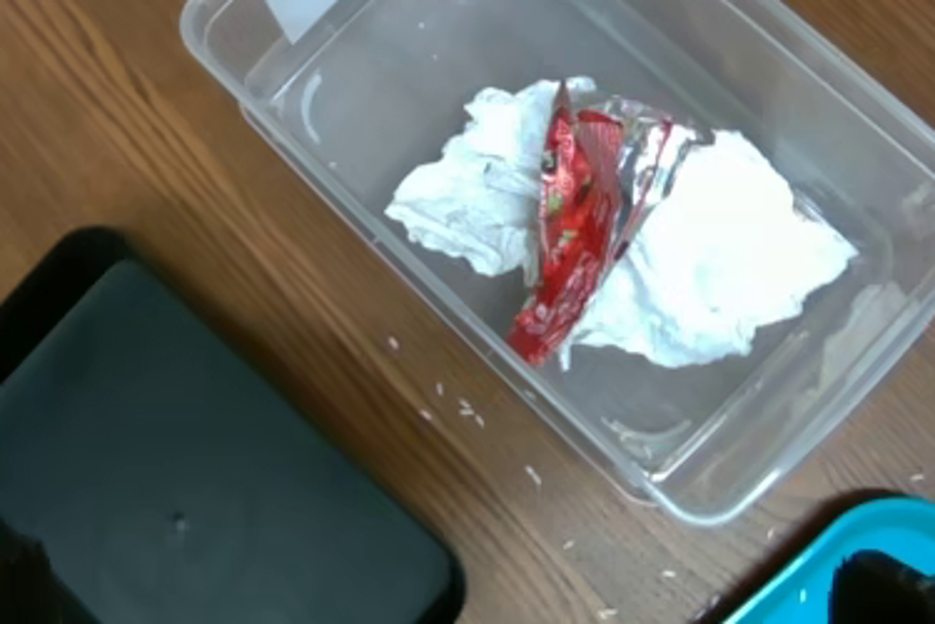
L/R offset from the jaws to the red wrapper - Right: 63 mm
remaining stroke from the fingertips to the red wrapper - 296 mm
